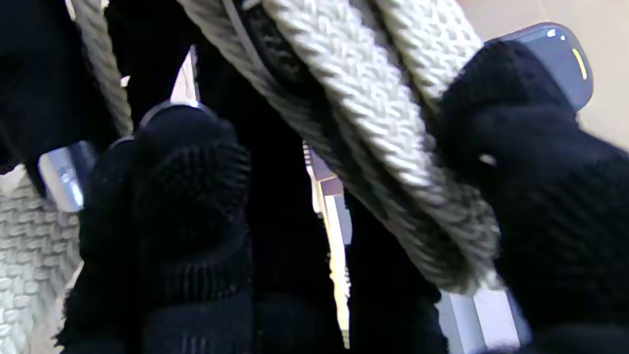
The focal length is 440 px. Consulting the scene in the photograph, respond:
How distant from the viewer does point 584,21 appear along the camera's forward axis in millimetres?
379

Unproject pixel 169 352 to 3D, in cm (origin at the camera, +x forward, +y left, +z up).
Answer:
(7.3, 2.5, -3.0)

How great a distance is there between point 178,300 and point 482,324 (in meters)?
0.356

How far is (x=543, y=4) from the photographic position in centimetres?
39.4

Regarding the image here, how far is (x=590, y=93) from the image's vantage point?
36.9 centimetres

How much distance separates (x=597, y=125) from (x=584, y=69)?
4.8 centimetres

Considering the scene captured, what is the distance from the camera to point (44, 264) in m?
0.112

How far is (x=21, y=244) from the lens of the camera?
11.0 centimetres

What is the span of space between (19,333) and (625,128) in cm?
41.2

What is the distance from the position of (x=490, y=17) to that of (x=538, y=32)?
0.043 m

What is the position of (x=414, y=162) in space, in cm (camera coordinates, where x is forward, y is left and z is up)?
(8.8, -1.9, 0.3)

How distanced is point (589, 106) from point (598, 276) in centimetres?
36.5

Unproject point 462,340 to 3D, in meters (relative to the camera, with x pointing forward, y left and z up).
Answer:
(0.382, -0.123, -0.137)

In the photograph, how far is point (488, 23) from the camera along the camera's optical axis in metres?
0.408

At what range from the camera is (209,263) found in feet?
0.252

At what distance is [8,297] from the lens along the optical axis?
0.110 meters

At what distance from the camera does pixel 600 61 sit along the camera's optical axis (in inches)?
14.58
